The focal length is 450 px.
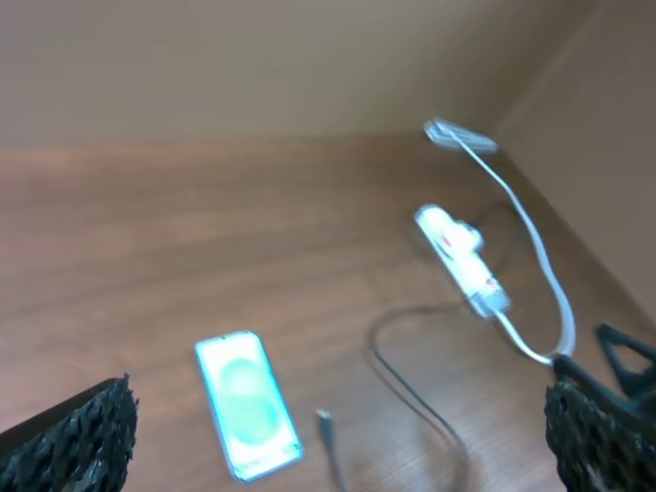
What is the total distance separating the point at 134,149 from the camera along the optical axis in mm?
630

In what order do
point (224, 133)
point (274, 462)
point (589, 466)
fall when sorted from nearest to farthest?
point (589, 466), point (274, 462), point (224, 133)

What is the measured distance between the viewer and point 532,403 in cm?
61.0

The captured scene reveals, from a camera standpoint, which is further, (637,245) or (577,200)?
(577,200)

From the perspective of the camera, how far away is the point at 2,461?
0.063 m

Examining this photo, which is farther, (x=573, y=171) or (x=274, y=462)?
(x=573, y=171)

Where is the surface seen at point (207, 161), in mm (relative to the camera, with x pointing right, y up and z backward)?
(-179, 125, -667)

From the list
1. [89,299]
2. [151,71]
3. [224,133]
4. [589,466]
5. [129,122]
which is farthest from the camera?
[224,133]

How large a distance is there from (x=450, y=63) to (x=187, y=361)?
2.250ft

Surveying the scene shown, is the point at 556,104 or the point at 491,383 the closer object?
the point at 491,383

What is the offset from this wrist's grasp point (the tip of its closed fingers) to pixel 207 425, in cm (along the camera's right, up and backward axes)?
(-12.3, -14.4, -34.7)

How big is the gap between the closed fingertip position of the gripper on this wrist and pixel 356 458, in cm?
42.7

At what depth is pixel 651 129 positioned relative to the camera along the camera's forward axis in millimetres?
801

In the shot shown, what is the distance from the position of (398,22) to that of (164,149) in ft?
1.315

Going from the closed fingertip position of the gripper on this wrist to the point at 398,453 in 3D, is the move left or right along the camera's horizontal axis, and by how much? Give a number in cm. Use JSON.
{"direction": "right", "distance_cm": 7.6}

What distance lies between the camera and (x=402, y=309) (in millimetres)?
630

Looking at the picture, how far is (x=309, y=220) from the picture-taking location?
2.200 feet

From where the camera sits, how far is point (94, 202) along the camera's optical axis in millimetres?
553

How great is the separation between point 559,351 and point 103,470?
0.751 meters

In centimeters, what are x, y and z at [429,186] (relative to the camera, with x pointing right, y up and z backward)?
(19.8, 11.5, -85.0)

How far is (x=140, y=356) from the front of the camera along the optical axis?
460 mm

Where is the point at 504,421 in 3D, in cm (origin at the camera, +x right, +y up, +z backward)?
(23.5, -23.3, -57.4)

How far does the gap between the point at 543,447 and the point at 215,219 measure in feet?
1.754

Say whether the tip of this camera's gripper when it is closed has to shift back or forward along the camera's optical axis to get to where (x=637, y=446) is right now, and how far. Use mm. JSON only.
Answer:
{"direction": "back", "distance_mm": 28}

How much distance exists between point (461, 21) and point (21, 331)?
75.7 cm

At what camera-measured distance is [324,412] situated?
0.494m

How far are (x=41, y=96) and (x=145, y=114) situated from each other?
0.388 feet
